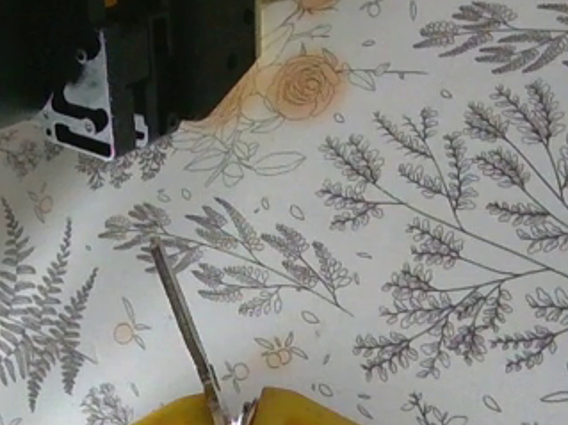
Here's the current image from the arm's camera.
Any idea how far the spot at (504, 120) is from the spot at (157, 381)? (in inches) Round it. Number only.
6
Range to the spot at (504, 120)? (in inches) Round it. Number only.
9
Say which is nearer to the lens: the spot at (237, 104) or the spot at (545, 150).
spot at (545, 150)
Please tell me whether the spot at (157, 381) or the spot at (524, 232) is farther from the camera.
spot at (157, 381)
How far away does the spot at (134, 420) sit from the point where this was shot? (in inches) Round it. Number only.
10
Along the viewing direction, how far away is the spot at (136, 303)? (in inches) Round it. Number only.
10
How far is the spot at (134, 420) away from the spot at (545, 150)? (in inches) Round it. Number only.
7
